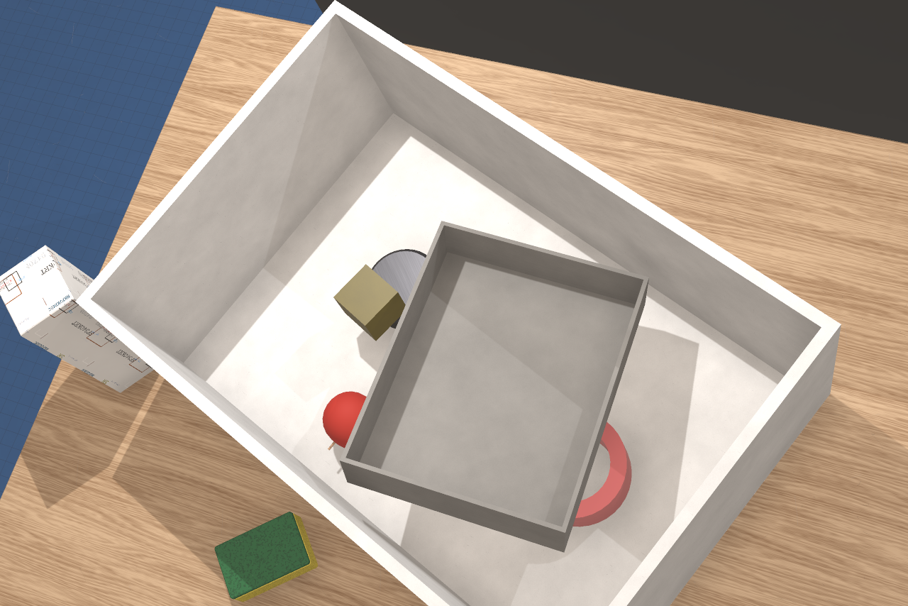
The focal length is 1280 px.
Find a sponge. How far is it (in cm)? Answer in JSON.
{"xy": [265, 557], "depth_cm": 132.3}
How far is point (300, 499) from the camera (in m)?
1.370
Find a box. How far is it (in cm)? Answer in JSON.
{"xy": [69, 320], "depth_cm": 129.2}
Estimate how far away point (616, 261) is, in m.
1.368
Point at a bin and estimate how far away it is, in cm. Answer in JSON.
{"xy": [497, 384], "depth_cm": 127.2}
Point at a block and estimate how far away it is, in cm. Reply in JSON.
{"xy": [370, 302], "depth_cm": 133.0}
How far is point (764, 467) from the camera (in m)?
1.212
